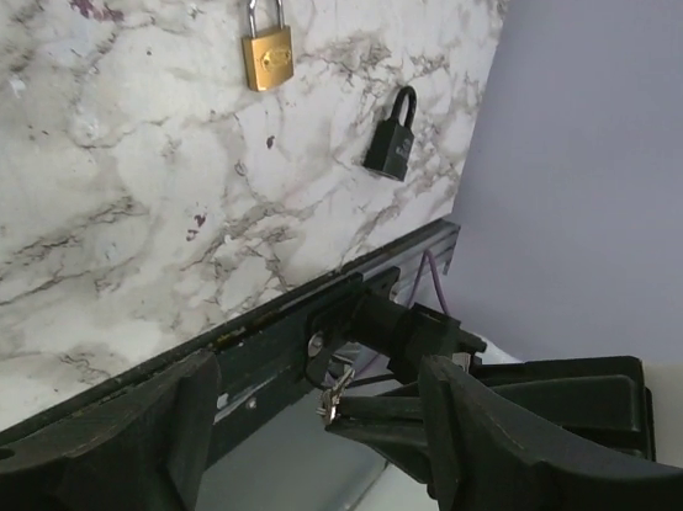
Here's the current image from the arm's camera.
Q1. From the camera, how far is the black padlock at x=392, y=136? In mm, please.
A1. 460

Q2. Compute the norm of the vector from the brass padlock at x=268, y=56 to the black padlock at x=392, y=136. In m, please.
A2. 0.186

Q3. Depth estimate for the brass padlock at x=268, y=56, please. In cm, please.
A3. 30.0

